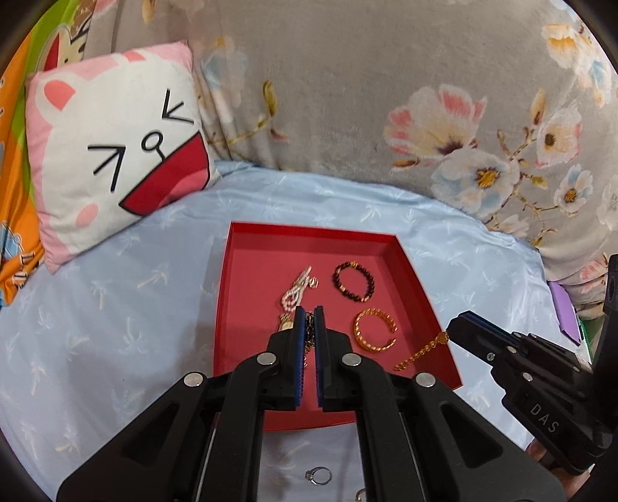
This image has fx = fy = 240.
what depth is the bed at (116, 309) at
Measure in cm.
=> About 21 centimeters.
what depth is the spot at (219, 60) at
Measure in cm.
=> About 32 centimeters.
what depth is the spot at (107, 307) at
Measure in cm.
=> About 21 centimeters.
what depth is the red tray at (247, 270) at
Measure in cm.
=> About 30 centimeters.
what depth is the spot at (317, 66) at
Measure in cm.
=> About 31 centimeters.
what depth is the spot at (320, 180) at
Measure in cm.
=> About 45 centimeters.
